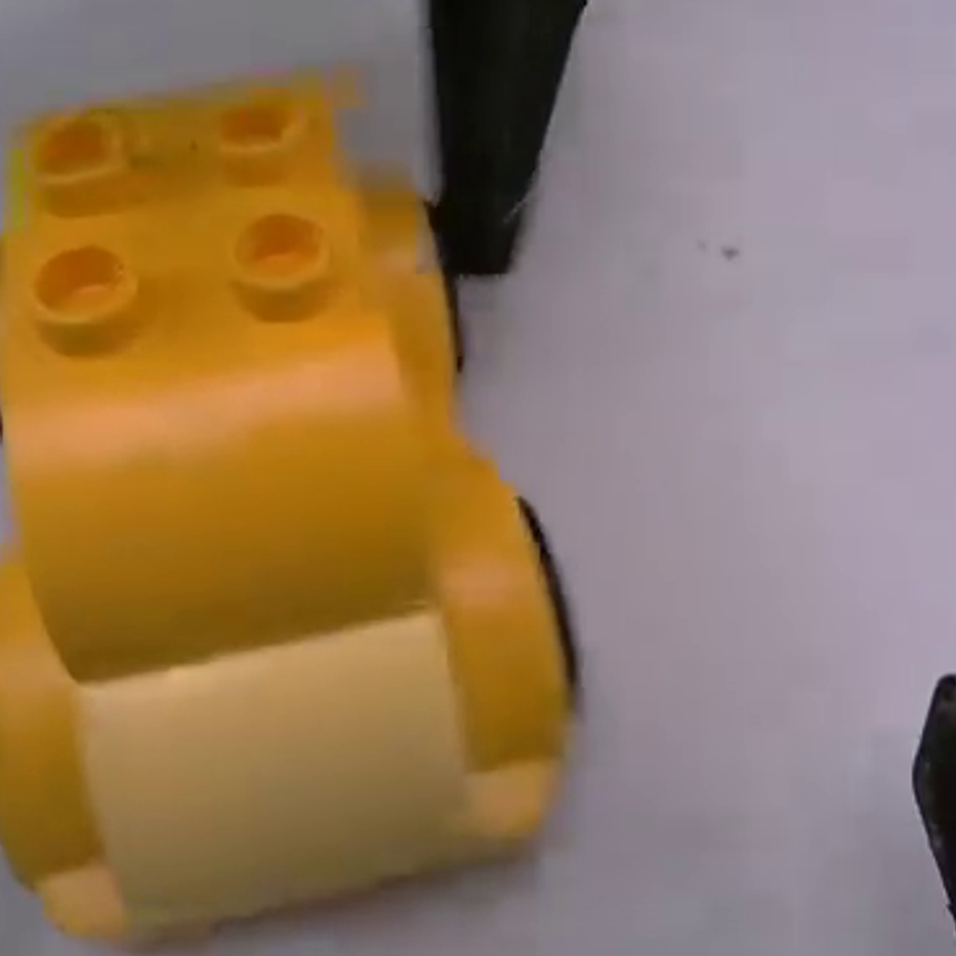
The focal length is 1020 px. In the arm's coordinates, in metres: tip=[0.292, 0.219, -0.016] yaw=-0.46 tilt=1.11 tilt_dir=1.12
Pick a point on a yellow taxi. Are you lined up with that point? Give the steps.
Yellow taxi: at (239, 538)
Spot straight below the gripper: (426, 740)
Error right in the picture: about -0.015 m
Error up in the picture: about 0.009 m
Picture right, in the arm's axes = (cos(yaw), sin(yaw)) = (cos(-0.46), sin(-0.46)) = (0.896, -0.444)
Picture up, in the arm's axes = (-sin(yaw), cos(yaw)) = (0.444, 0.896)
Move = error right * picture right + error up * picture up = -0.015 * (0.896, -0.444) + 0.009 * (0.444, 0.896) = (-0.009, 0.015) m
Target = tip + move = (0.292, 0.219) + (-0.009, 0.015) = (0.283, 0.234) m
Length of the move = sqrt((-0.009)^2 + 0.015^2) = 0.017 m
Lined up (within 0.02 m)? 0.017 < 0.02, so yes
